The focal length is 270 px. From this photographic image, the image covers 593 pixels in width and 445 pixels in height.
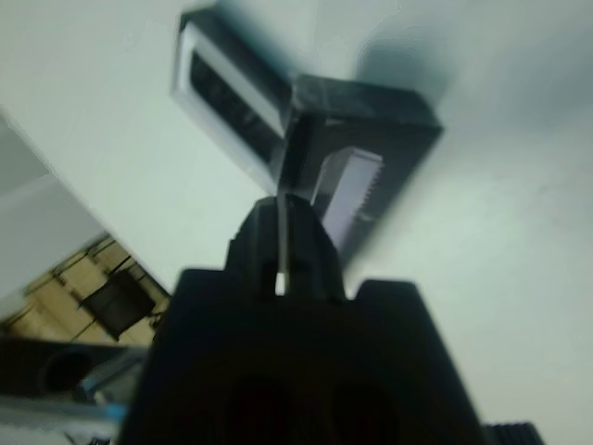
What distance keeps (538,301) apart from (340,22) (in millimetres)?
159

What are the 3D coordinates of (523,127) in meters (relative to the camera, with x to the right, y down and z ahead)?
(0.088, -0.035, 0.097)

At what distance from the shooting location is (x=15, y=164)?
2.282m

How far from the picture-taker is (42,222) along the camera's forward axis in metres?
2.294

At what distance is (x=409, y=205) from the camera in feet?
0.470

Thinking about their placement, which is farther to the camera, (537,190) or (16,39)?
(16,39)

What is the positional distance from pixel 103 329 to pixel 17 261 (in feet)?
2.820

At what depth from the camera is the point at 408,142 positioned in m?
0.102

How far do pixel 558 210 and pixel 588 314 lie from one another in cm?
5.9

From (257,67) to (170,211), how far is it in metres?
0.247

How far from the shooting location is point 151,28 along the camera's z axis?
177 millimetres

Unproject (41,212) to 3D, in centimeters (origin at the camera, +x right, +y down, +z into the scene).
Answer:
(-203.5, -9.1, 230.7)

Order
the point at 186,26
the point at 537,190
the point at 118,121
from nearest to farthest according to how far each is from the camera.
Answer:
the point at 537,190 < the point at 186,26 < the point at 118,121

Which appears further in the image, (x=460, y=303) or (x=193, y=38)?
(x=460, y=303)

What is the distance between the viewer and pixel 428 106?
0.355ft

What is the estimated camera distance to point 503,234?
0.404 ft

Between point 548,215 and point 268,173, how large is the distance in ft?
0.428

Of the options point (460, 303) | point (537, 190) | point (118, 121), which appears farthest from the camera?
point (118, 121)

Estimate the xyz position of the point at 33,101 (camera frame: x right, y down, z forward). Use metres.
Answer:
(-0.375, -0.186, 0.407)

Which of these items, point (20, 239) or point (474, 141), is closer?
point (474, 141)

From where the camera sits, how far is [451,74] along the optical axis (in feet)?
0.332

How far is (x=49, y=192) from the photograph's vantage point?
7.808ft

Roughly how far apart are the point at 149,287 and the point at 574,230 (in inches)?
109.28
